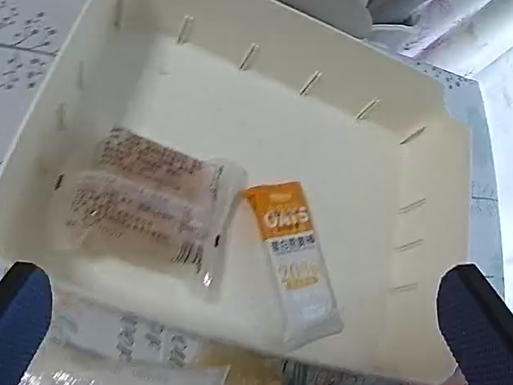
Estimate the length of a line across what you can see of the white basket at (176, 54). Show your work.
Physical span: about 25.6 cm
Edges: (200, 334), (326, 25)
Span in the image = sqrt((326 - 200)^2 + (334 - 25)^2) = 334 px
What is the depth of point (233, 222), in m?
0.389
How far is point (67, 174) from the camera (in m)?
0.330
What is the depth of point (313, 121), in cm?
45.6
